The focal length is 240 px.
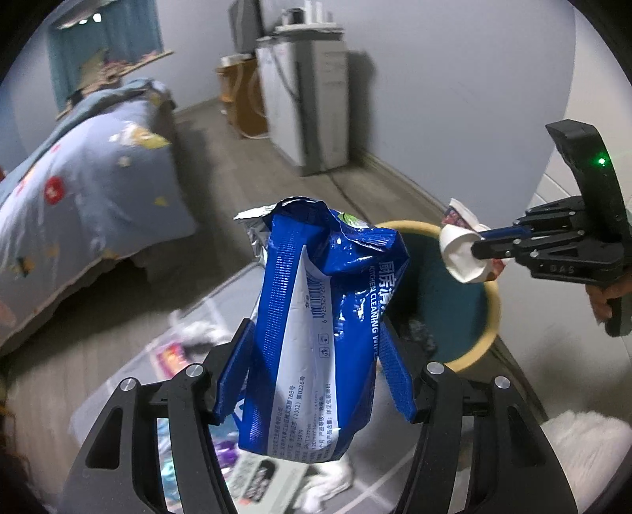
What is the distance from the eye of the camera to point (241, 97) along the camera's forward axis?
111.8 centimetres

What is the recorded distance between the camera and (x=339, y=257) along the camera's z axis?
0.389 feet

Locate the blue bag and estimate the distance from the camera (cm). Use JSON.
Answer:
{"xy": [324, 324], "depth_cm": 11.3}

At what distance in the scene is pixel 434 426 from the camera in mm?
48

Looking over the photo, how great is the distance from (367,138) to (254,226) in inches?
37.56

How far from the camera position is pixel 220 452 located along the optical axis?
19.7cm

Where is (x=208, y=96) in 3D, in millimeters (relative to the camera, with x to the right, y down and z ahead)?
(-1321, -2009, 2254)

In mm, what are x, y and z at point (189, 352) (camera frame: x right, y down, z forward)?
(-187, 134, 304)

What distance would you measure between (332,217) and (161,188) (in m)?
0.53

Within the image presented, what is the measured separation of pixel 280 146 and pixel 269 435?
45.74 inches

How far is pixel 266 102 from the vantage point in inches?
37.49

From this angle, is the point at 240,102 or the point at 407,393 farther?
the point at 240,102

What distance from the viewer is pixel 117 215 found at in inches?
16.66

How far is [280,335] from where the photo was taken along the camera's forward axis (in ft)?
0.34

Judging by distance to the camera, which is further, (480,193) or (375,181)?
(375,181)

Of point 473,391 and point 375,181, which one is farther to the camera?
point 375,181

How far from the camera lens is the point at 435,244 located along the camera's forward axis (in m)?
0.39

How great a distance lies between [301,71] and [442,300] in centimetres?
80.9
